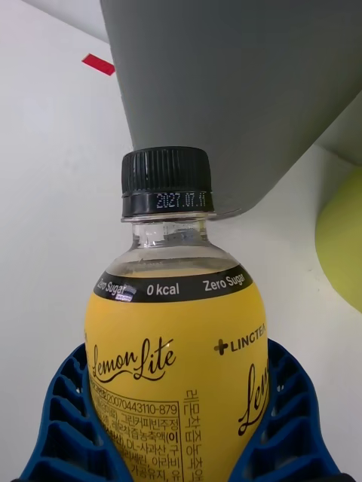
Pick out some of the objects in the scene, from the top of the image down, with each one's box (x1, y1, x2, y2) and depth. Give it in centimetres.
- gray box: [101, 0, 362, 215], 14.6 cm
- red tape piece: [82, 54, 115, 76], 38.6 cm
- yellow-green round object: [315, 168, 362, 313], 26.5 cm

